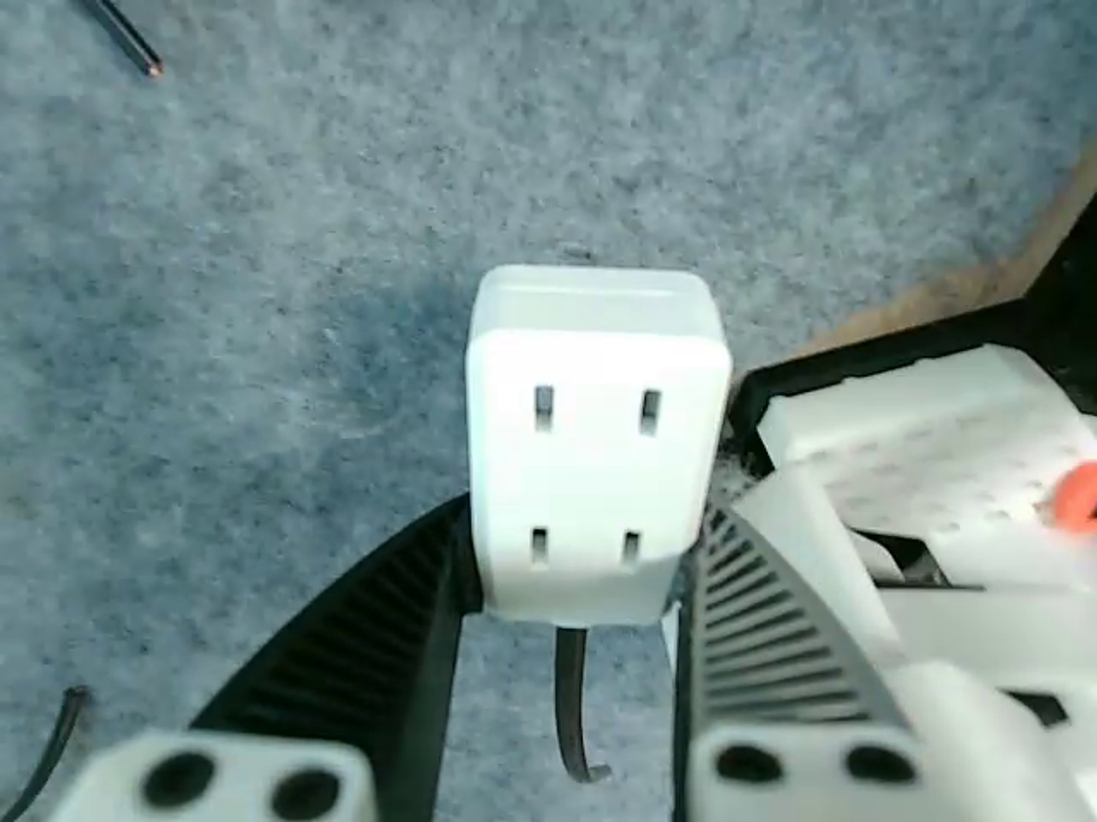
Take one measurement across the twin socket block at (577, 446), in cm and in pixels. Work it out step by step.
Physical span ≈ 3.4 cm
Edges: (468, 442), (715, 453)
Span in pixels = √((715 - 468)² + (453 - 442)²) = 247 px
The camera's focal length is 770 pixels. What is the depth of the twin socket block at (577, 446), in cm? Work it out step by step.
Depth = focal length × physical span / span in pixels = 770 × 3.4 / 247 = 10.6 cm
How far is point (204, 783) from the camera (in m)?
0.07
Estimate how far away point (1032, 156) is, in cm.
15.9
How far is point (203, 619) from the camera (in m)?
0.18
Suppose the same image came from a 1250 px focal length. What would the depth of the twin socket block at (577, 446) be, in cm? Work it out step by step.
Depth = focal length × physical span / span in pixels = 1250 × 3.4 / 247 = 17.2 cm
